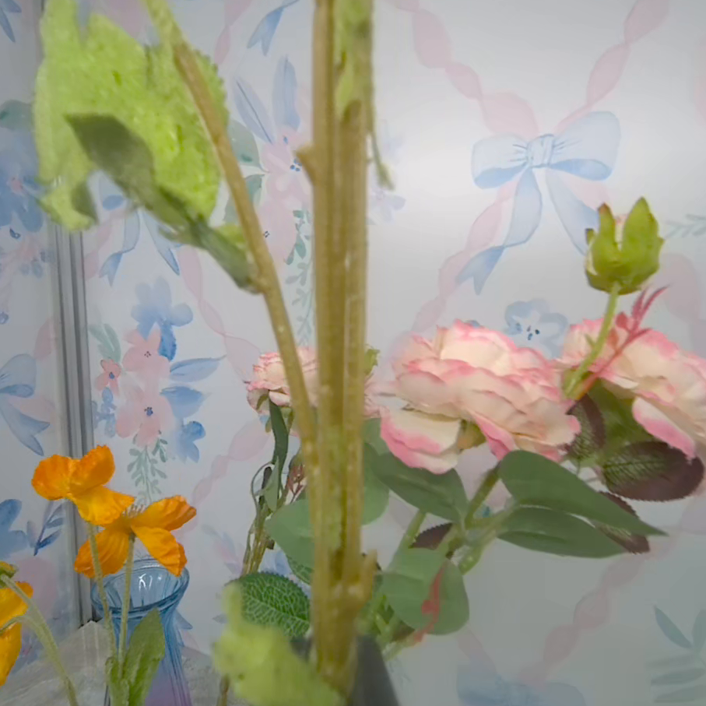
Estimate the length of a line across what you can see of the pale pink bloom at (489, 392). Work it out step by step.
Actual size ≈ 5.4 cm
Edges: (405, 402), (561, 384)
Apparent size = sqrt((561 - 405)^2 + (402 - 384)^2) = 157 px
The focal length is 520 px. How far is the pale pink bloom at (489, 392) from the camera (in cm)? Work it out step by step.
Depth = focal length * actual size / apparent size = 520 * 5.4 / 157 = 17.9 cm
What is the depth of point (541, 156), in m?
0.548
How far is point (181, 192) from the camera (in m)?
0.076
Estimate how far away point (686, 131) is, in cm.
49.1
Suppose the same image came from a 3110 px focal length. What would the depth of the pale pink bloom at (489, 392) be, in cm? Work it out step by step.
Depth = focal length * actual size / apparent size = 3110 * 5.4 / 157 = 107.0 cm
